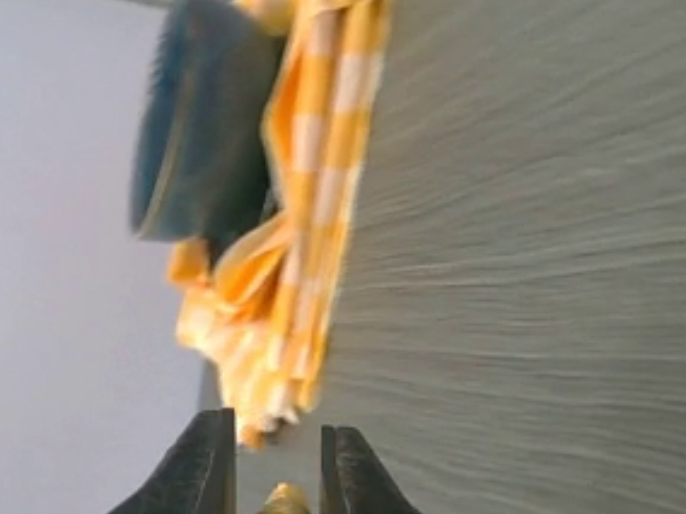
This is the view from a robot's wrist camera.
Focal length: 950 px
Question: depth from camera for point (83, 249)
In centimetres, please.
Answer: Estimated at 71.2 centimeters.

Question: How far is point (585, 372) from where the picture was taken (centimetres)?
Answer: About 24.5 centimeters from the camera.

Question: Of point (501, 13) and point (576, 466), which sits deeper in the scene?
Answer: Farther: point (501, 13)

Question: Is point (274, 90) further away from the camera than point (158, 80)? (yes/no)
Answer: No.

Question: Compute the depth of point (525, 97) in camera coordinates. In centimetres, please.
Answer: I'd estimate 30.2 centimeters.

